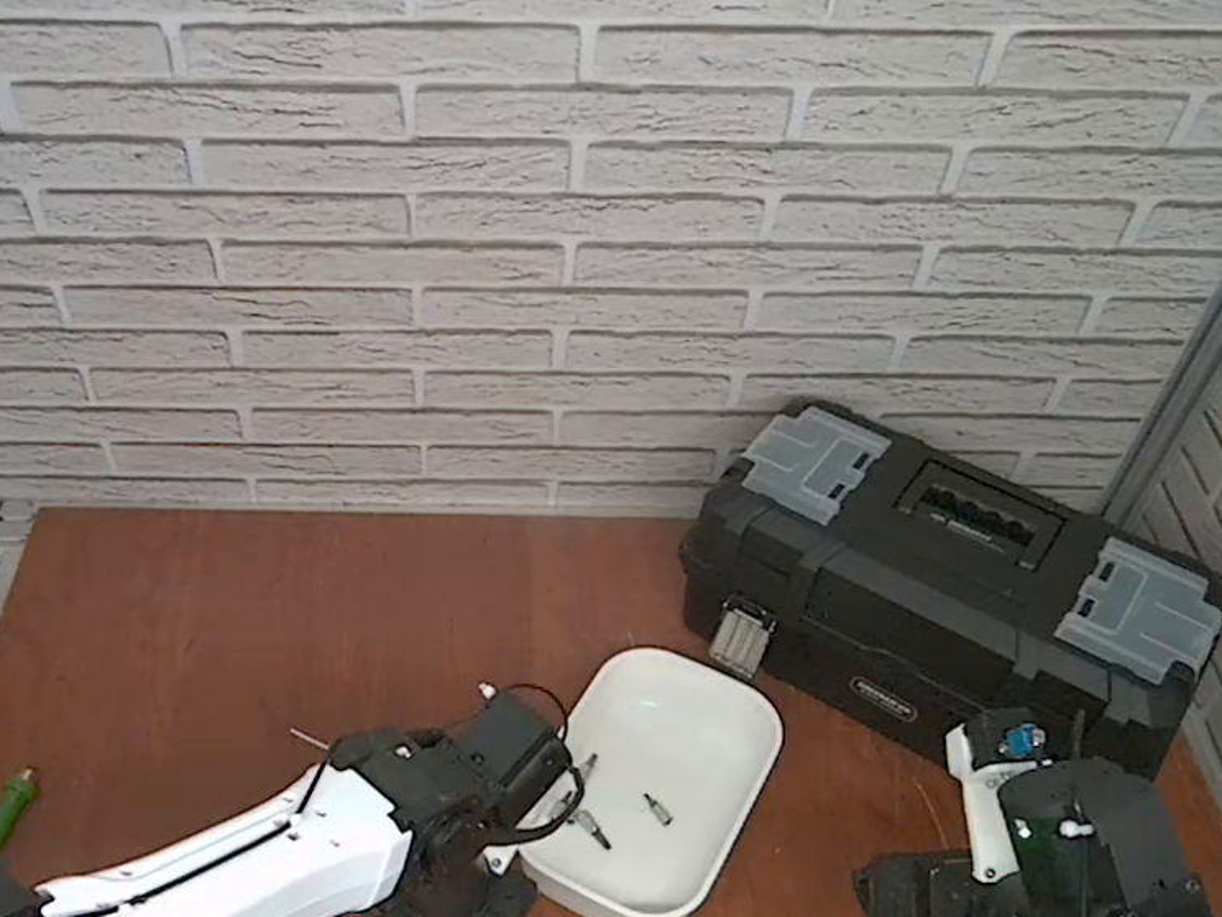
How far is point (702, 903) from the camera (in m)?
0.89
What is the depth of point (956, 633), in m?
0.92
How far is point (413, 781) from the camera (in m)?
0.62
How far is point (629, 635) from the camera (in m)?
1.13
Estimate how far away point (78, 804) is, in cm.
101.0
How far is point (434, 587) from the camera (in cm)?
116.9
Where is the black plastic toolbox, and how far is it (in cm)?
(1094, 645), 90.1 cm
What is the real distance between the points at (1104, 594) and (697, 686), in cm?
32.6
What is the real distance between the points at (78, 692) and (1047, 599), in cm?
83.1
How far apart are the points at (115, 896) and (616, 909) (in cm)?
47.3
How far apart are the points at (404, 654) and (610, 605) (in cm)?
20.7
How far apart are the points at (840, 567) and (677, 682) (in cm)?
16.6
